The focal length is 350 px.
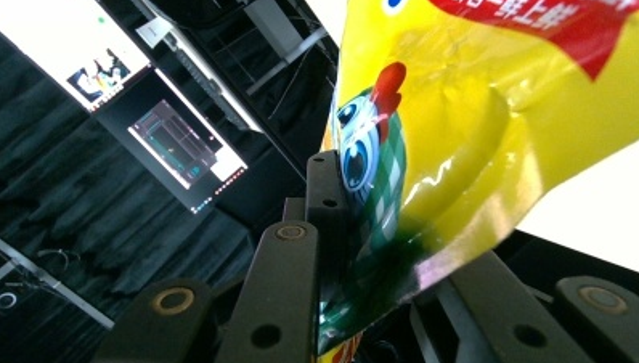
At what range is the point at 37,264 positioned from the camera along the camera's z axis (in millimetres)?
1897

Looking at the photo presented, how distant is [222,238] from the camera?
2100 millimetres

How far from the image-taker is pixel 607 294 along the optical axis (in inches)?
2.37

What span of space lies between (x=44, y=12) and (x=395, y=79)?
1897 millimetres

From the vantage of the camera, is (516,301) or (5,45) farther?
(5,45)

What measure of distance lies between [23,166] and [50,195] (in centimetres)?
19.0

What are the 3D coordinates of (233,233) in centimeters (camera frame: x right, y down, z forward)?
(-51.7, 31.4, 211.3)

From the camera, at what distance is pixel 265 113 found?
2.003m

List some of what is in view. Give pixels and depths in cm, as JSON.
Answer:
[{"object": "bag", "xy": [469, 110], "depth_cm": 6.0}]

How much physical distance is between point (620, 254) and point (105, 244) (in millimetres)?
2223

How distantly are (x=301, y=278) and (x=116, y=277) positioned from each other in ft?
7.584

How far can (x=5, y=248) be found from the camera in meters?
1.839

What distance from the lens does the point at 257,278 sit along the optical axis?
0.216 ft

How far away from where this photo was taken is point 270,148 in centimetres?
179.9

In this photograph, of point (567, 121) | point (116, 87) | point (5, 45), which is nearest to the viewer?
point (567, 121)

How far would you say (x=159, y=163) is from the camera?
164.2 cm

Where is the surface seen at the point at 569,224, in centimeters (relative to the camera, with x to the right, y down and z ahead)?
(29.6, 5.0, 40.3)

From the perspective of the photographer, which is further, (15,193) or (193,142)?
(15,193)
